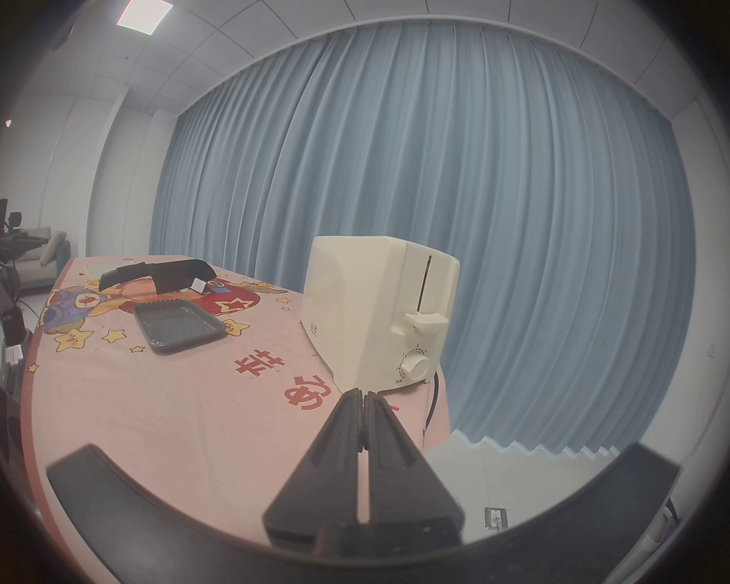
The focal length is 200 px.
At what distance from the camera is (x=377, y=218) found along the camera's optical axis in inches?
36.99

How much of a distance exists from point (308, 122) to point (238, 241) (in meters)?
0.947

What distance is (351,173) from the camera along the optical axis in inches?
38.09

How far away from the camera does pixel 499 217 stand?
75.4 cm

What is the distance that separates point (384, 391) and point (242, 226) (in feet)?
4.913

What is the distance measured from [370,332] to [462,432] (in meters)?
1.262

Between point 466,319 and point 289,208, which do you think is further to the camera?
point 289,208

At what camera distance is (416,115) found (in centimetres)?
80.6

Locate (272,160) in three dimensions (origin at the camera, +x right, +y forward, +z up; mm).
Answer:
(-619, 1096, 880)

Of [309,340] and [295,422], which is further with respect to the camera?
[309,340]

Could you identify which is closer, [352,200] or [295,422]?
[295,422]

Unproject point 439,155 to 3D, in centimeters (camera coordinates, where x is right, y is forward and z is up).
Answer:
(35.2, 78.8, 65.0)

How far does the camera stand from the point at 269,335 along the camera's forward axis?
26.9 cm

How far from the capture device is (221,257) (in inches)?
55.33

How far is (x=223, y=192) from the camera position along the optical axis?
1.331 meters

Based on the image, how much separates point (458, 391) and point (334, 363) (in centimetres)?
101.0

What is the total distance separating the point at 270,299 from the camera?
437mm

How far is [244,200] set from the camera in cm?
125.1

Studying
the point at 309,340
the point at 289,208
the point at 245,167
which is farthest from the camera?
the point at 245,167

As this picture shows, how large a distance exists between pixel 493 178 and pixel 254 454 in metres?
1.125

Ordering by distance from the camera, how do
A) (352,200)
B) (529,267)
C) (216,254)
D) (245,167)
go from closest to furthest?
(529,267)
(352,200)
(245,167)
(216,254)

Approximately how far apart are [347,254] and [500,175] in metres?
0.976

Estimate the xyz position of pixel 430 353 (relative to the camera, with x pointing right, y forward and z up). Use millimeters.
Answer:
(74, 211, -69)
